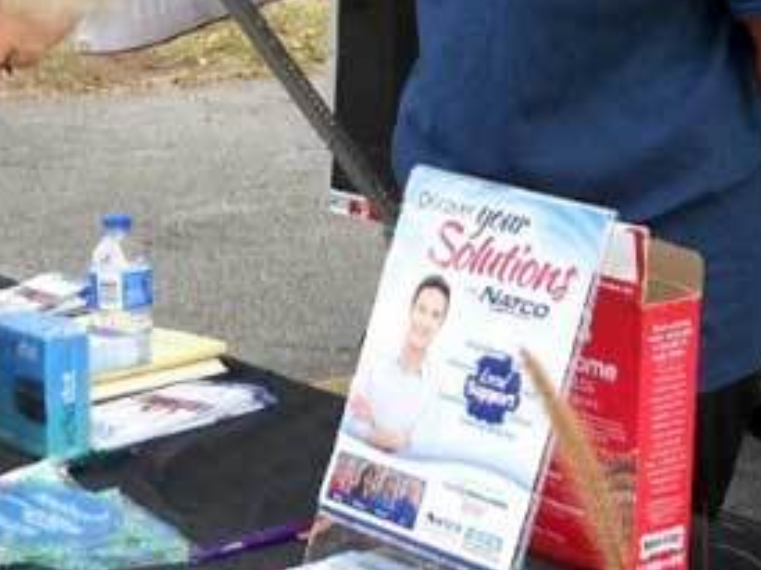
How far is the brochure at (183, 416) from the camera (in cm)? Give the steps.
Edges: (91, 438), (269, 391)
True span across the view ≈ 19.6 cm
Span in pixels = √((269 - 91)² + (438 - 391)²) = 184 px
Focal length ≈ 2230 px
Depth = focal length · true span / span in pixels = 2230 · 19.6 / 184 = 237.5 cm
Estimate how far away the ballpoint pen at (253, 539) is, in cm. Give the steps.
Edges: (191, 554), (315, 529)
True span across the view ≈ 11.4 cm
Span in pixels = √((315 - 191)² + (554 - 529)²) = 126 px
Depth = focal length · true span / span in pixels = 2230 · 11.4 / 126 = 201.8 cm
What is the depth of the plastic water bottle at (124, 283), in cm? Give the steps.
Edges: (121, 213), (120, 370)
True span across the view ≈ 17.5 cm
Span in pixels = √((121 - 120)² + (370 - 213)²) = 157 px
Depth = focal length · true span / span in pixels = 2230 · 17.5 / 157 = 248.6 cm
